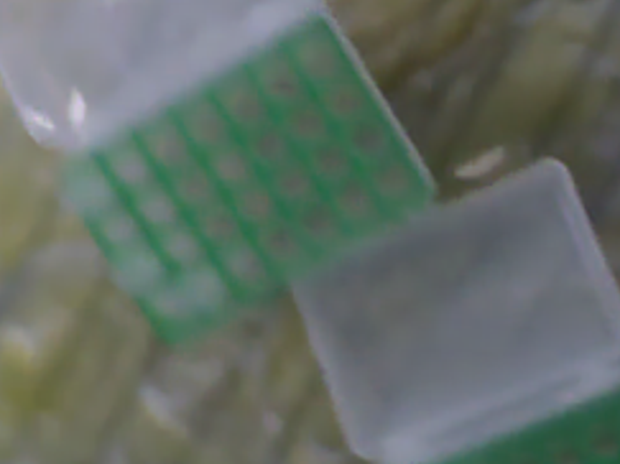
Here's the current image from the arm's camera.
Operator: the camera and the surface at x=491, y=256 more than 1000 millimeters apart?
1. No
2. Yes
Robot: 1
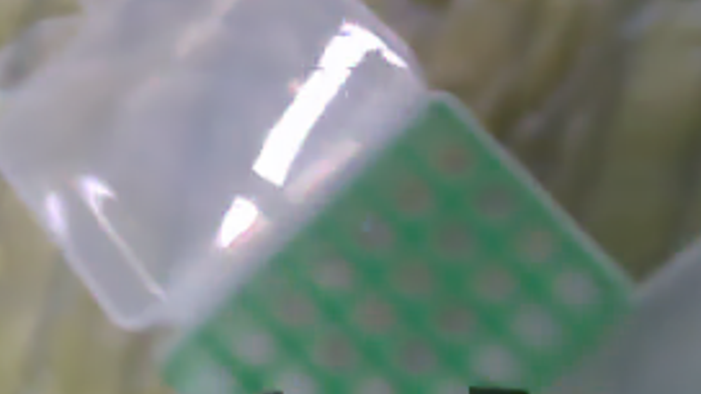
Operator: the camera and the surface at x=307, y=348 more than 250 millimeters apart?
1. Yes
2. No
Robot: 1
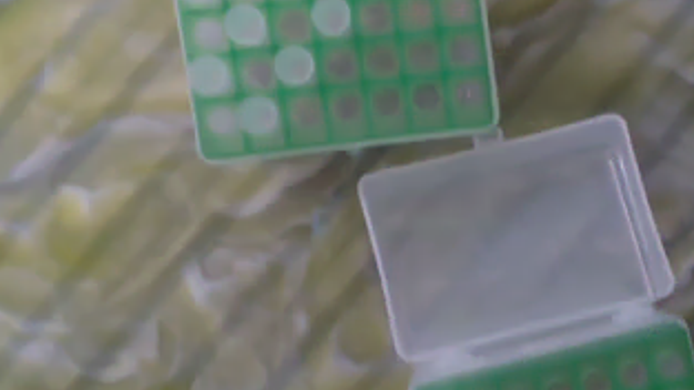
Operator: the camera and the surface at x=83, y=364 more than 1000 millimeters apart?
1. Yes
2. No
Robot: 2
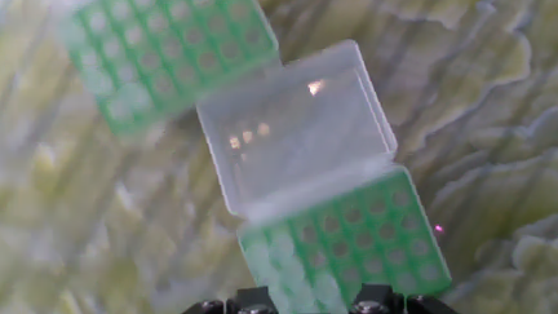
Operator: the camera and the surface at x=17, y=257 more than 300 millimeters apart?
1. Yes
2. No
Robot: 1
